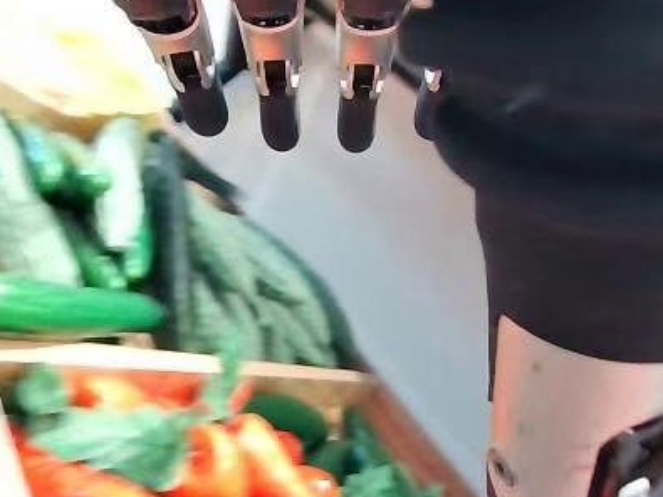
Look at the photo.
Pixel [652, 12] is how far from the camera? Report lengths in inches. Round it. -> About 2 in.
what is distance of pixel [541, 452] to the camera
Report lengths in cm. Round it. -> About 10 cm.
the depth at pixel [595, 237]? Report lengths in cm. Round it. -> About 7 cm.
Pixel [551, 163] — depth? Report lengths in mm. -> About 61 mm.
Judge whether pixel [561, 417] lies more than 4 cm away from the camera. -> Yes.
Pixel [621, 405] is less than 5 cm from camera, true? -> No.
